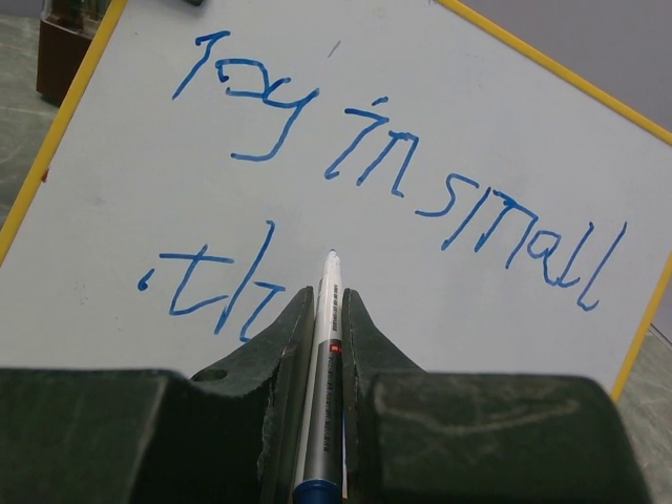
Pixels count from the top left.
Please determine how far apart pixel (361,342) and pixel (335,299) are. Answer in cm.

Just about 4.9 centimetres.

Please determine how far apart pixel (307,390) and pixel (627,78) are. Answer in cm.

Just about 58.9 centimetres.

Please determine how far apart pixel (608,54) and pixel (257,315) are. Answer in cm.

Just about 55.6 centimetres.

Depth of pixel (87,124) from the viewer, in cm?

I'd say 19.6 centimetres.

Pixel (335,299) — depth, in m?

The depth is 0.146 metres.

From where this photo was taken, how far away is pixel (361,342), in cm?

I'd say 9.8 centimetres.

